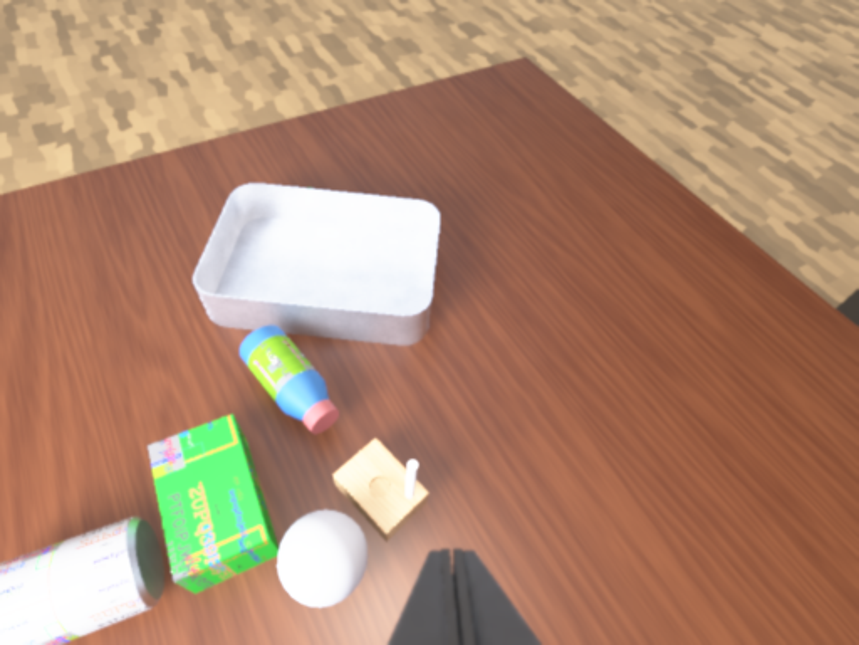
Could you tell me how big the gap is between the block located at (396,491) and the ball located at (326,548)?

1.3 cm

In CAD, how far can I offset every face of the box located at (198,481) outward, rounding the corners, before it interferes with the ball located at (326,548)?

0.6 cm

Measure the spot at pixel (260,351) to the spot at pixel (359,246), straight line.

20.0 cm

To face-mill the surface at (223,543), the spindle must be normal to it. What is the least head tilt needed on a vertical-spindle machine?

0 degrees

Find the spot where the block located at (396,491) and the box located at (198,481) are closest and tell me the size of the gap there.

5.9 cm

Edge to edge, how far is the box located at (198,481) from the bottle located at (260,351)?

3.8 cm

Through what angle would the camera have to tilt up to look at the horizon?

54 degrees

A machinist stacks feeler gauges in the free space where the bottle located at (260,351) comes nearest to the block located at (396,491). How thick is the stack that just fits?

4.3 cm

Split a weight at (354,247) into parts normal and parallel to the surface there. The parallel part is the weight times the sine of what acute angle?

0 degrees

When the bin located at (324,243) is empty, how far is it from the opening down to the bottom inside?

5.1 cm

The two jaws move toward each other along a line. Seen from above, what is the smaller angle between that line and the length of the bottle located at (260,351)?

49 degrees

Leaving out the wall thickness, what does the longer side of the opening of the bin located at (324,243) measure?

23.5 cm

